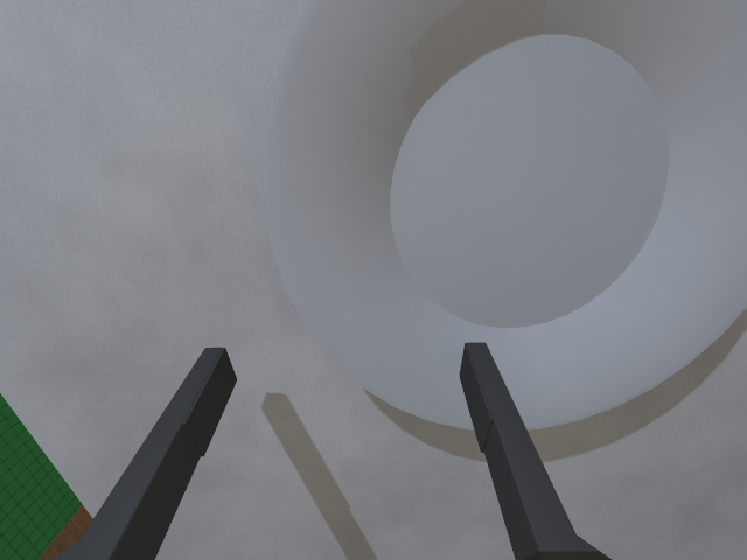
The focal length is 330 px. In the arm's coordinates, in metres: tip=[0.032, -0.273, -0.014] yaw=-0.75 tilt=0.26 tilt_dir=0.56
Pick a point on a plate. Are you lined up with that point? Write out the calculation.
Plate: pixel (512, 194)
Spot straight below the gripper: (346, 339)
Gap right in the image: about 0.052 m
Gap up in the image: about 0.048 m
Image right, in the arm's axes = (cos(yaw), sin(yaw)) = (cos(-0.75), sin(-0.75)) = (0.732, -0.682)
Image up, in the arm's axes = (-sin(yaw), cos(yaw)) = (0.682, 0.732)
Move = gap right * image right + gap up * image up = 0.052 * (0.732, -0.682) + 0.048 * (0.682, 0.732) = (0.071, 0.000) m
Goal = tip + move = (0.032, -0.273) + (0.071, 0.000) = (0.103, -0.273) m
Distance to move = sqrt(0.071^2 + 0.000^2) = 0.071 m
Lined up (within 0.02 m)? 0.071 >= 0.02, so no
